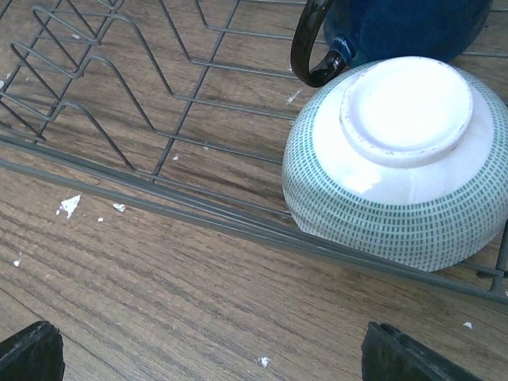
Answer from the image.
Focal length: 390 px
Would shifting the gripper to the left, as the camera sees it, shrink its sideways misalignment with the mug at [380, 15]? no
Suppose a fan blew on the bowl at [401, 163] from the side that faces the centre of the picture. Which way would it get pushed, right or left? right
